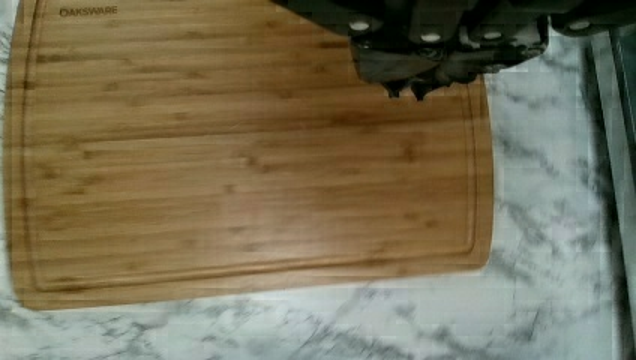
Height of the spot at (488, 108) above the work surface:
0.016 m
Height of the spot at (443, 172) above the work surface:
0.019 m
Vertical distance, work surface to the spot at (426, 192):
0.019 m
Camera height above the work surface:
0.421 m
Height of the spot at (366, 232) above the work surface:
0.018 m
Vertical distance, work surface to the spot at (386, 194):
0.019 m
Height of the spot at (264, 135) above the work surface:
0.016 m
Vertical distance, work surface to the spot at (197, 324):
0.000 m
